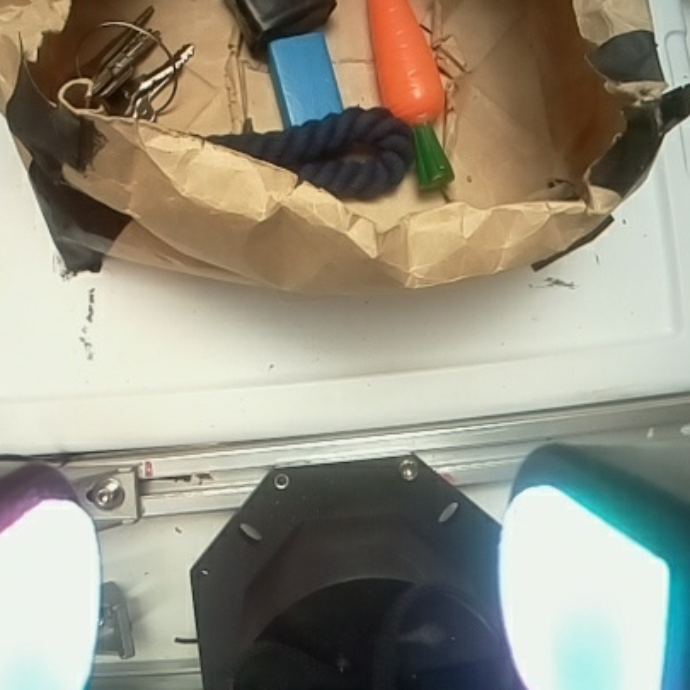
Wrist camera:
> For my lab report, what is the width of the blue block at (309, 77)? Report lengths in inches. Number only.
1.2
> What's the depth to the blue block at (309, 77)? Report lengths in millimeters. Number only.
275
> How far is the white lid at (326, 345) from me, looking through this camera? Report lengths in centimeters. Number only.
28.0
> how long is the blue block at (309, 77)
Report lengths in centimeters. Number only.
4.5
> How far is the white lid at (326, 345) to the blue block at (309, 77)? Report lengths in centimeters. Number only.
13.2
